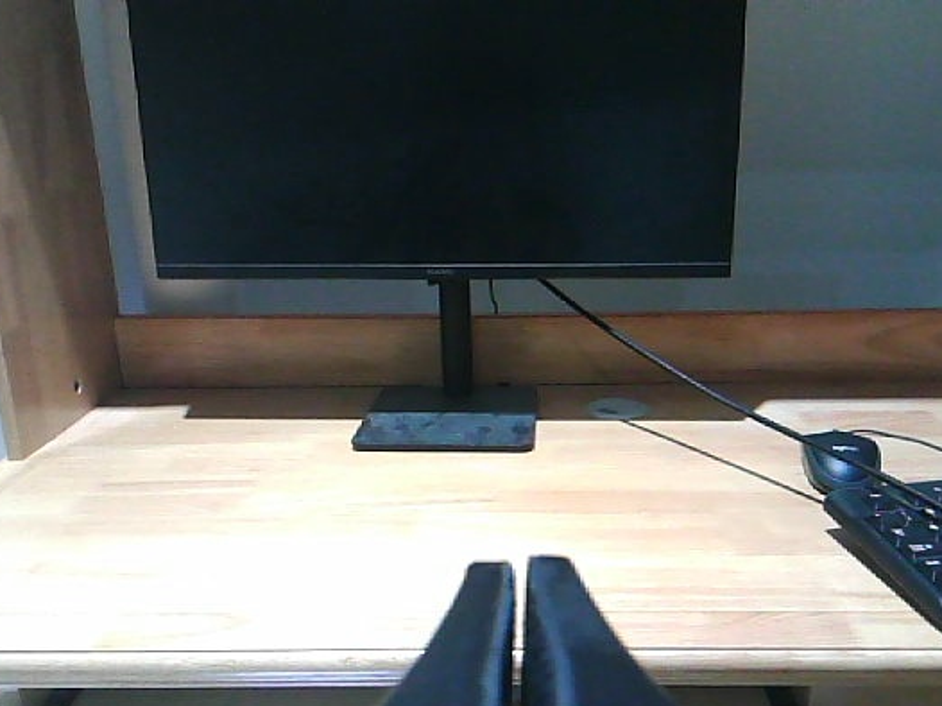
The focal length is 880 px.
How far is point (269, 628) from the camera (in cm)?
56.5
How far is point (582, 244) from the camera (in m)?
0.863
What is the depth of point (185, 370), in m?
1.028
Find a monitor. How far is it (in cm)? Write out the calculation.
Position in the image: (437, 135)
Edge pixels: (153, 224), (733, 224)
Apparent span = 733 - 153 = 580 px
True span ~ 54.9 cm
Depth = focal length * true span / apparent span = 880 * 54.9 / 580 = 83.3 cm
